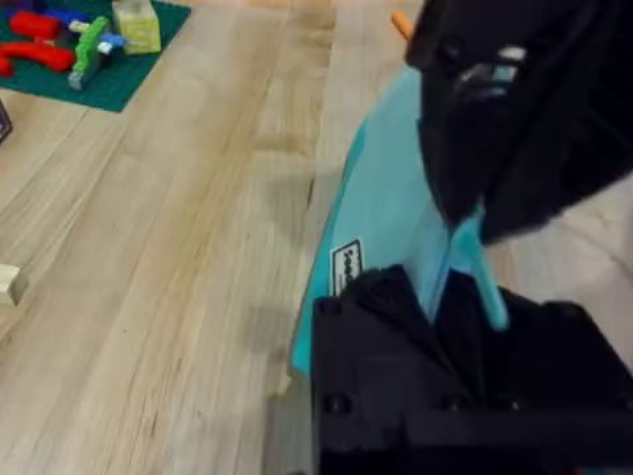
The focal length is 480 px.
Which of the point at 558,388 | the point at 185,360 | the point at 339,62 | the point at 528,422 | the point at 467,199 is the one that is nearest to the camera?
the point at 528,422

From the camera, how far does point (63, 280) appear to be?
0.858 ft

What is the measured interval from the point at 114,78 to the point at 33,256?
170mm

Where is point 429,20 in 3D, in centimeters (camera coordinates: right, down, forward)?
(3.3, -6.3, 14.1)

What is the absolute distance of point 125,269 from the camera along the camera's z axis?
27.1 cm

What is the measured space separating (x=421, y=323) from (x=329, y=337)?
0.097 ft

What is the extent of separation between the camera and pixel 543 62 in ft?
0.471

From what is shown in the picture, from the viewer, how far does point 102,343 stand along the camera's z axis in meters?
0.242

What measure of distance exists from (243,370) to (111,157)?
17.7 cm

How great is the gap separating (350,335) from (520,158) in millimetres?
79

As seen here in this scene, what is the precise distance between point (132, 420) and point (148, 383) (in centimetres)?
1.8

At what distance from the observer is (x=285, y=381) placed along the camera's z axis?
0.243 metres

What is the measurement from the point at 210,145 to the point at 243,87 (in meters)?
0.075

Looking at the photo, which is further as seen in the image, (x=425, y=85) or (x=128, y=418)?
(x=128, y=418)

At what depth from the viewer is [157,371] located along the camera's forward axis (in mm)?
237

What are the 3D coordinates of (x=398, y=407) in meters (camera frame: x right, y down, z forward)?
(0.021, 0.044, 0.125)

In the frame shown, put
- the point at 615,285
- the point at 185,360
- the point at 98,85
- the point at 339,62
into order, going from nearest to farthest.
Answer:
the point at 185,360 → the point at 615,285 → the point at 98,85 → the point at 339,62

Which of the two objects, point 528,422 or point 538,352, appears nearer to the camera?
point 528,422

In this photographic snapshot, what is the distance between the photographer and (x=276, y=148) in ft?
1.148

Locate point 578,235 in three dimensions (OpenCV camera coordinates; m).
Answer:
(0.181, -0.001, 0.337)

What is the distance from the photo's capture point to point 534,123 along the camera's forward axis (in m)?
0.153

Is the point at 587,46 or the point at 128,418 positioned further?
the point at 128,418

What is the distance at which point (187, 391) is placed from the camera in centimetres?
23.4
